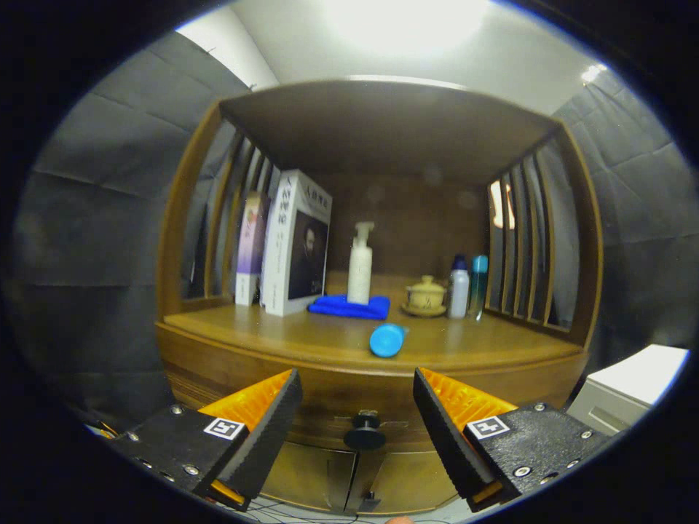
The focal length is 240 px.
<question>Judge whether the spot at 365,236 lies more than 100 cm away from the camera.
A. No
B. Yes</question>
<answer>A. No</answer>
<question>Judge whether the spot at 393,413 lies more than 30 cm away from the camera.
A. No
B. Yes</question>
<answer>A. No</answer>
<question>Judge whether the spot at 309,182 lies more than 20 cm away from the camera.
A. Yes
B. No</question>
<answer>A. Yes</answer>
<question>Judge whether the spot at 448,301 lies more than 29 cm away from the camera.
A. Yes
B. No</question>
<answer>A. Yes</answer>
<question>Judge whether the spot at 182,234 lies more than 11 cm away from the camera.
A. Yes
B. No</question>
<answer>A. Yes</answer>
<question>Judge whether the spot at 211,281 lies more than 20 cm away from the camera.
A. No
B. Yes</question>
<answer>B. Yes</answer>
